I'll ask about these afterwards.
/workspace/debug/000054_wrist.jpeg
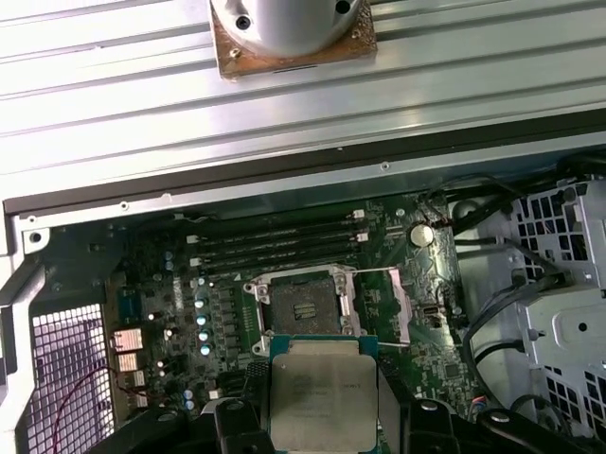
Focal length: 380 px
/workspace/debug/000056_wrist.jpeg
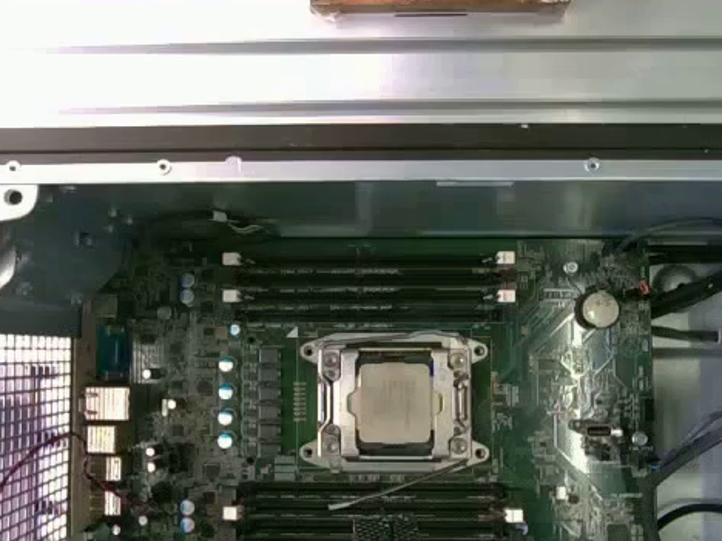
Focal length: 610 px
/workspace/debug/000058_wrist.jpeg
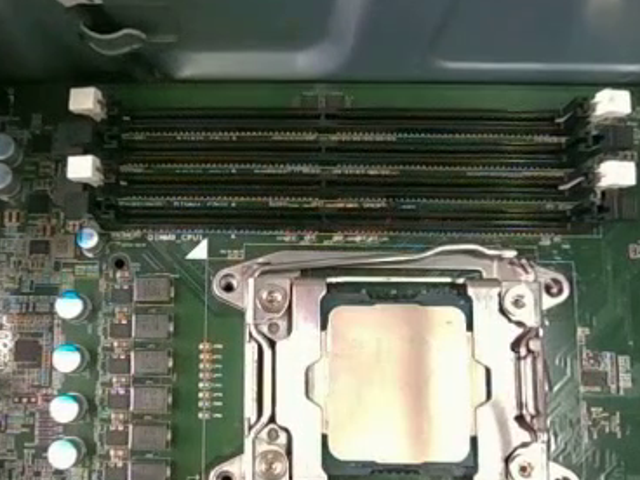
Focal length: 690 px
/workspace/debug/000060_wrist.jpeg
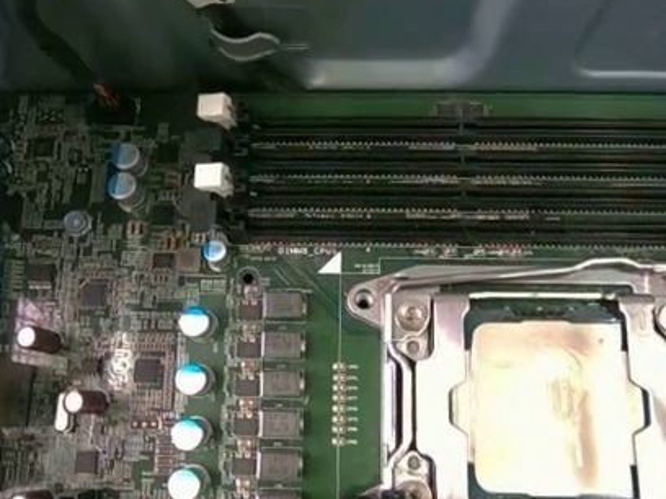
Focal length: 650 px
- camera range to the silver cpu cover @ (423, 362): 167 mm
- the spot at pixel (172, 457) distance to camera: 168 mm
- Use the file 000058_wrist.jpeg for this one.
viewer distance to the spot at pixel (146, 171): 201 mm
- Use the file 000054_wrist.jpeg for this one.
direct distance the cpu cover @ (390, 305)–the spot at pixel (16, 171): 379 mm
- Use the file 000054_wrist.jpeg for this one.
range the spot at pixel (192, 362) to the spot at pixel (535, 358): 271 mm
